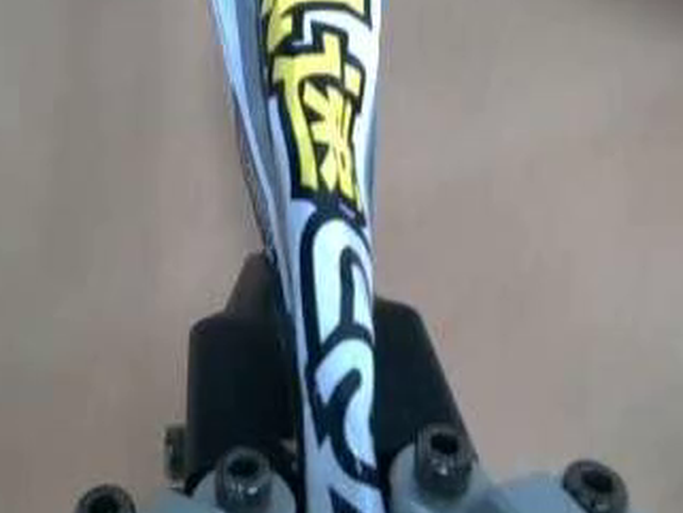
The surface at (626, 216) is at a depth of 24.6 centimetres.
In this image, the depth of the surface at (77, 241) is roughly 20.8 centimetres.
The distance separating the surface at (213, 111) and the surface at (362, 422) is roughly 15.5 centimetres.
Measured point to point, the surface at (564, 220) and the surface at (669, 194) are 3.8 centimetres apart.
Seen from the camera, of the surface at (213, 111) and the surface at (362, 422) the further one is the surface at (213, 111).
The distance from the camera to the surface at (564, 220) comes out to 24.1 centimetres.
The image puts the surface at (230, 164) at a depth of 22.9 centimetres.
